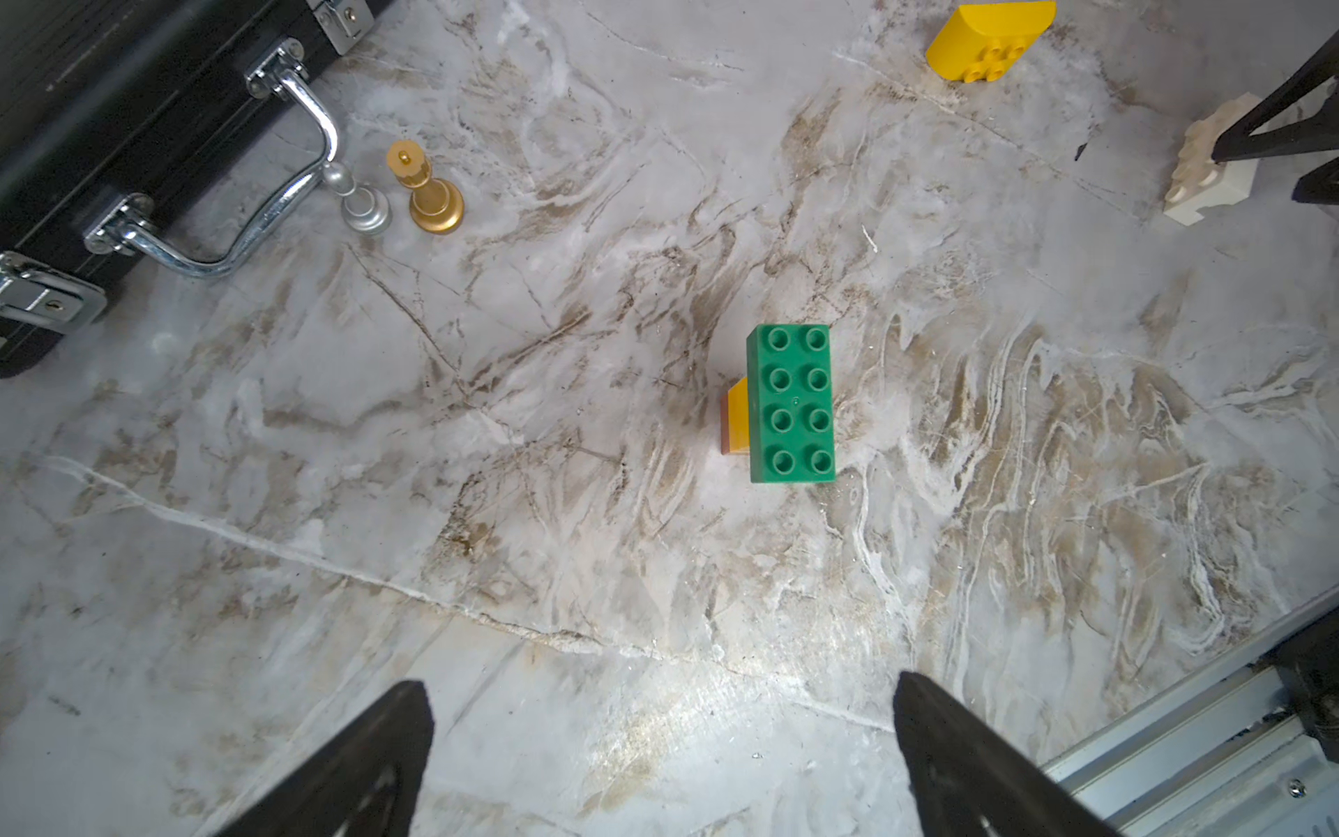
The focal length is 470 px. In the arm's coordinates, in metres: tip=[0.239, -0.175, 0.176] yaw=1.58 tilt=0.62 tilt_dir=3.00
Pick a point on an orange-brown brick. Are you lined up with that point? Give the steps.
Orange-brown brick: at (731, 435)
Where the gripper would land, going straight down: (628, 577)
Gap right in the picture ≈ 0.053 m
Gap up in the picture ≈ 0.072 m
Picture right, in the arm's axes = (cos(yaw), sin(yaw)) = (cos(1.58), sin(1.58)) = (-0.009, 1.000)
Picture up, in the arm's axes = (-sin(yaw), cos(yaw)) = (-1.000, -0.009)
Move = gap right × picture right + gap up × picture up = 0.053 × (-0.009, 1.000) + 0.072 × (-1.000, -0.009) = (-0.072, 0.052) m
Target = tip + move = (0.239, -0.175) + (-0.072, 0.052) = (0.167, -0.123) m
Distance to move = √((-0.072)² + 0.052²) = 0.089 m
Lined up (within 0.02 m)? 0.089 ≥ 0.02, so no
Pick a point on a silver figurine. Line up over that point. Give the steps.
Silver figurine: at (361, 204)
Where the gripper would land, going straight down: (628, 577)
Gap right in the picture ≈ -0.145 m
Gap up in the picture ≈ 0.186 m
Picture right, in the arm's axes = (cos(yaw), sin(yaw)) = (cos(1.58), sin(1.58)) = (-0.009, 1.000)
Picture up, in the arm's axes = (-sin(yaw), cos(yaw)) = (-1.000, -0.009)
Move = gap right × picture right + gap up × picture up = -0.145 × (-0.009, 1.000) + 0.186 × (-1.000, -0.009) = (-0.185, -0.147) m
Target = tip + move = (0.239, -0.175) + (-0.185, -0.147) = (0.054, -0.322) m
Distance to move = √((-0.185)² + (-0.147)²) = 0.236 m
Lined up to begin with (within 0.02 m)? 0.236 ≥ 0.02, so no
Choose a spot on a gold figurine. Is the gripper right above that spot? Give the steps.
Gold figurine: at (427, 192)
Where the gripper would land, going straight down: (628, 577)
Gap right in the picture ≈ -0.108 m
Gap up in the picture ≈ 0.189 m
Picture right, in the arm's axes = (cos(yaw), sin(yaw)) = (cos(1.58), sin(1.58)) = (-0.009, 1.000)
Picture up, in the arm's axes = (-sin(yaw), cos(yaw)) = (-1.000, -0.009)
Move = gap right × picture right + gap up × picture up = -0.108 × (-0.009, 1.000) + 0.189 × (-1.000, -0.009) = (-0.188, -0.110) m
Target = tip + move = (0.239, -0.175) + (-0.188, -0.110) = (0.051, -0.285) m
Distance to move = √((-0.188)² + (-0.110)²) = 0.218 m
Lined up (within 0.02 m)? 0.218 ≥ 0.02, so no
